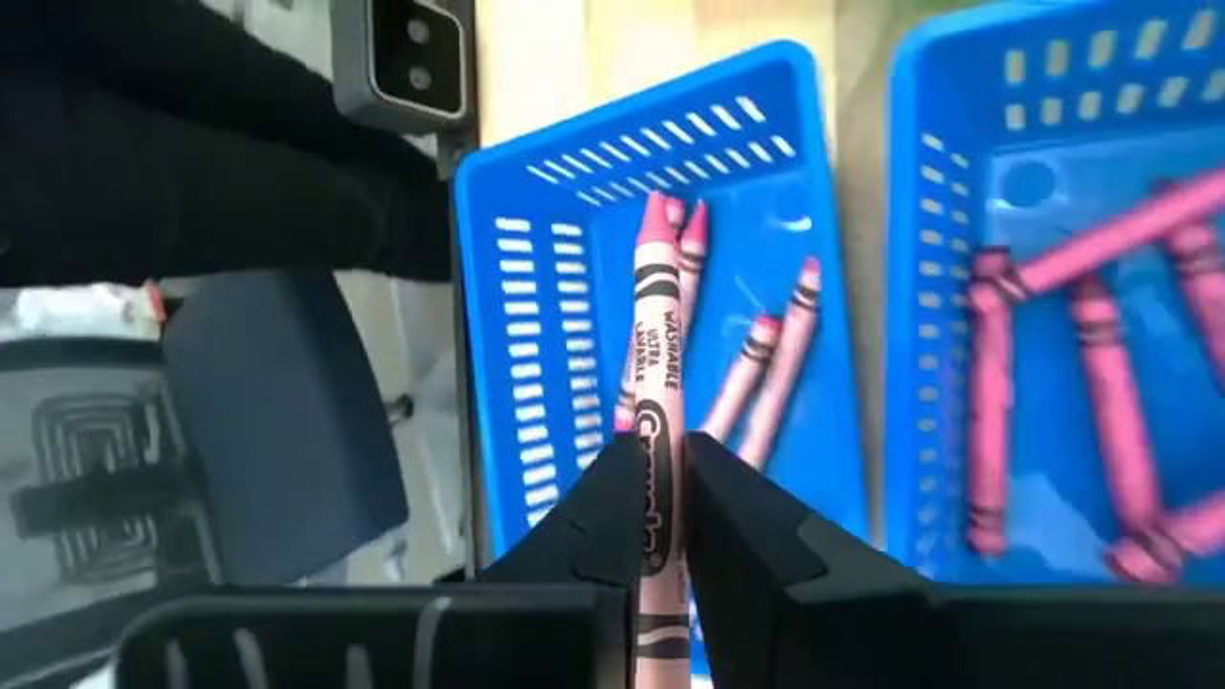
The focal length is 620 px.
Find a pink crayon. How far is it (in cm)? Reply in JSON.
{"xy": [1095, 309], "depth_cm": 14.5}
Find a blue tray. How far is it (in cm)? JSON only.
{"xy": [1061, 98], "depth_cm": 13.4}
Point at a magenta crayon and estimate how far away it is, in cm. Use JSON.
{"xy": [755, 355], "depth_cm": 19.4}
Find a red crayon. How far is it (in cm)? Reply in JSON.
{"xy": [992, 261], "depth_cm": 15.5}
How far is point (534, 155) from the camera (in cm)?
18.3
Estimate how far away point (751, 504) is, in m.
0.077
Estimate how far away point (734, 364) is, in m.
0.199
